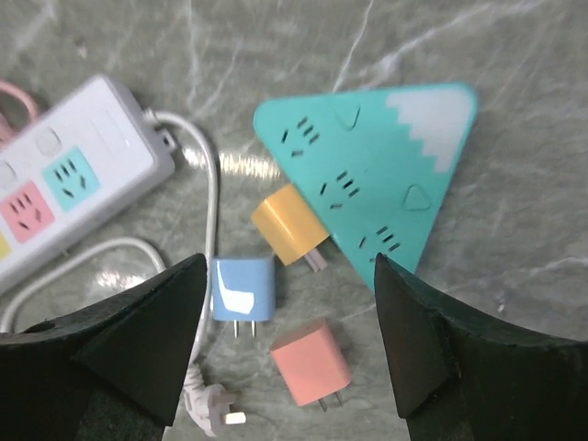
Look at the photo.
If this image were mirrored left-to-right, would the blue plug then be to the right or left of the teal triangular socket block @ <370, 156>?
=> Right.
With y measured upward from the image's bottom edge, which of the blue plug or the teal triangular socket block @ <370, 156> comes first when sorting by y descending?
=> The teal triangular socket block.
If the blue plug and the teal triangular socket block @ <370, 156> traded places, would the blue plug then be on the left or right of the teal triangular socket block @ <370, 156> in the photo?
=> Right.
